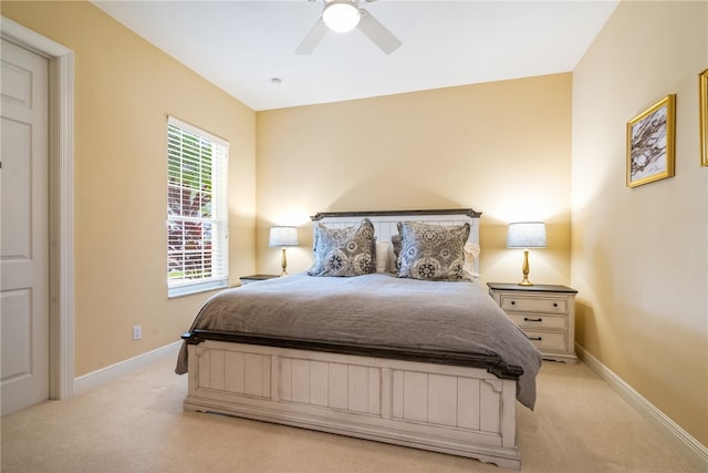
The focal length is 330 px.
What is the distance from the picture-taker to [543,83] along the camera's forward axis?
350 cm

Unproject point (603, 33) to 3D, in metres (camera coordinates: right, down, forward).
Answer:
(2.09, -1.70, 2.73)

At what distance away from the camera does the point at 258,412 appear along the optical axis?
200 centimetres

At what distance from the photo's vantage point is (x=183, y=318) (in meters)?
3.35

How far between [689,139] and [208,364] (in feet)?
10.1

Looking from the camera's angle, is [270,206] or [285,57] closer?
[285,57]

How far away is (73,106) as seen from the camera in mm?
2342

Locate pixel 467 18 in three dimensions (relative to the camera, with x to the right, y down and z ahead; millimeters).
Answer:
(903, -1736, 2590)

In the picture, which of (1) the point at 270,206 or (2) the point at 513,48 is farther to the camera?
(1) the point at 270,206

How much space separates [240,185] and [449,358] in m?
3.47

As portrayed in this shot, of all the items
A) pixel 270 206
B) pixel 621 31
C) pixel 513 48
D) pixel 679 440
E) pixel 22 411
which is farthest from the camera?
pixel 270 206

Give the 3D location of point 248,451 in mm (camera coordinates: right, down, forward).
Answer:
(-560, 1138, 1725)

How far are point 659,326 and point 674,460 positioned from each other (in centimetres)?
71

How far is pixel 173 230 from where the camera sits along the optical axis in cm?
328

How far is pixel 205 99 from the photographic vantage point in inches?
142

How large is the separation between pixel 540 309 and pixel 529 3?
2.55 meters

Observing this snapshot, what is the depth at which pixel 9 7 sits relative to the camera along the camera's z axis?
1992 mm

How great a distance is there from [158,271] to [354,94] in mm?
2908

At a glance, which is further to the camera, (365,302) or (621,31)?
(621,31)

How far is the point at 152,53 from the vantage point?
9.74 feet

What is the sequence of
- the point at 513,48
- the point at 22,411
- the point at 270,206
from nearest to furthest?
the point at 22,411
the point at 513,48
the point at 270,206

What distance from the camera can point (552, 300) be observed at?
3049mm

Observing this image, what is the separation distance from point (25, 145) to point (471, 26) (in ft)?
11.1
